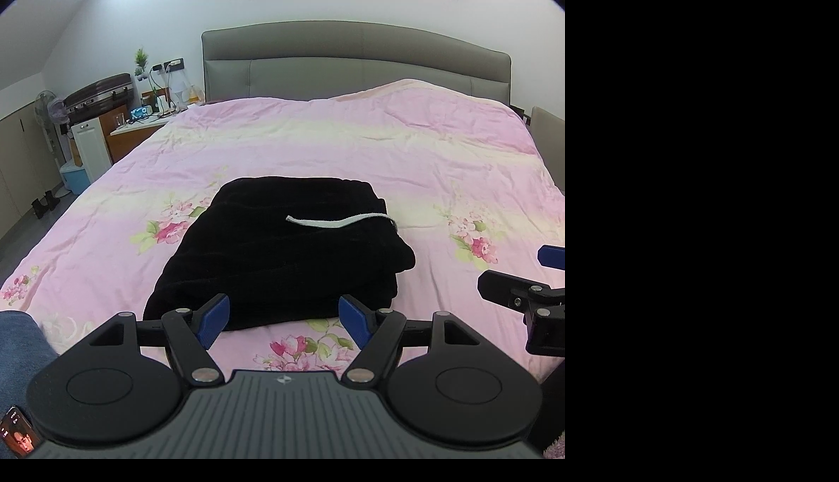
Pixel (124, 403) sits 0.043 m from the camera.
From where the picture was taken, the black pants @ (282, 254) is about 0.305 m away.
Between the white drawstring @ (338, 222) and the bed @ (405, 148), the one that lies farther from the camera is the bed.
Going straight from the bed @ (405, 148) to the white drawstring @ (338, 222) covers 0.494 m.
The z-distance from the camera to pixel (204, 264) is 0.300 m.
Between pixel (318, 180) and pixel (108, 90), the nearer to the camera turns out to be pixel (318, 180).
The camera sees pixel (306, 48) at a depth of 1.153 m.
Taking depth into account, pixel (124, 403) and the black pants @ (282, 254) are 0.265 m apart.
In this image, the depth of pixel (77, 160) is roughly 1.650 m.
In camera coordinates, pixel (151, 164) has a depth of 0.690 m.
